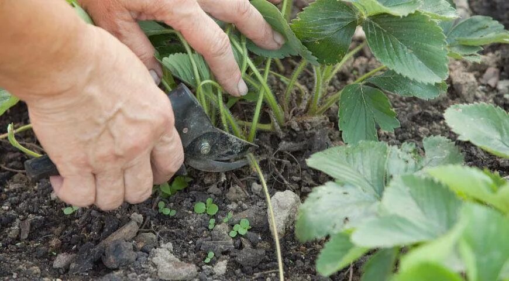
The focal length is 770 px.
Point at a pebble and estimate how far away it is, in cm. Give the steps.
Pixel: (284, 209)
Edge pixels: (279, 236), (288, 190)
Apparent size = sqrt((288 - 279)**2 + (236 - 190)**2) = 47 px
Physical size ~ 3.7 cm
Distance = focal length * physical size / apparent size = 770 * 3.7 / 47 = 60.6 cm
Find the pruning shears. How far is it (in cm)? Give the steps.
Pixel: (191, 136)
Edge pixels: (24, 163), (256, 145)
Apparent size = sqrt((256 - 24)**2 + (163 - 145)**2) = 233 px
Physical size ~ 18.2 cm
Distance = focal length * physical size / apparent size = 770 * 18.2 / 233 = 60.1 cm
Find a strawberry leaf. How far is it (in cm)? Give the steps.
Pixel: (409, 45)
Edge pixels: (365, 20), (447, 68)
Apparent size = sqrt((447 - 365)**2 + (68 - 20)**2) = 95 px
Physical size ~ 7.2 cm
Distance = focal length * physical size / apparent size = 770 * 7.2 / 95 = 58.4 cm
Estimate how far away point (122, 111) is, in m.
0.540
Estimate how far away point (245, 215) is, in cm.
62.6
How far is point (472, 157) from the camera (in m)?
0.677
